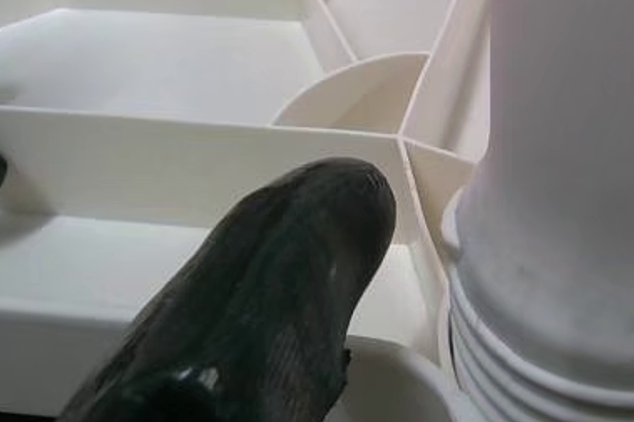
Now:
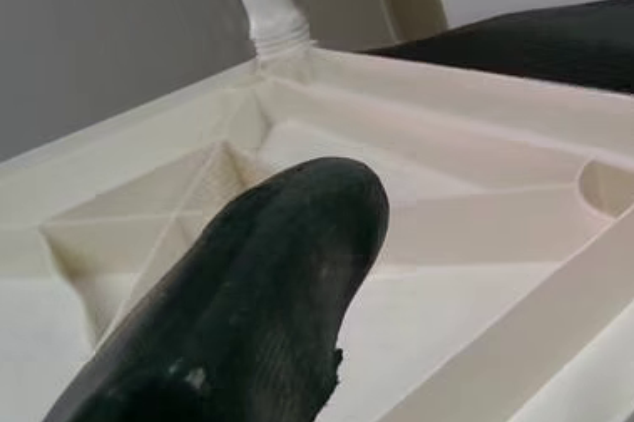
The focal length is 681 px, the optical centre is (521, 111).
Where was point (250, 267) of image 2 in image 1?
on the gripper
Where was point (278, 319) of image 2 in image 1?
on the gripper
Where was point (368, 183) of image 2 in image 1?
on the gripper
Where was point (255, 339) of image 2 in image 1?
on the gripper
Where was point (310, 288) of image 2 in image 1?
on the gripper
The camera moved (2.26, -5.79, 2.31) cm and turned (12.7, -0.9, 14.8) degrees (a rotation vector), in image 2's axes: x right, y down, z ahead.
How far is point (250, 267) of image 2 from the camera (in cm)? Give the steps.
Same point in image 1: it moves with the camera, so can't triangulate
Depth by eye ≈ 6.7 cm
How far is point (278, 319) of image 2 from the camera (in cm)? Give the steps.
Same point in image 1: it moves with the camera, so can't triangulate
Depth by eye ≈ 6.8 cm
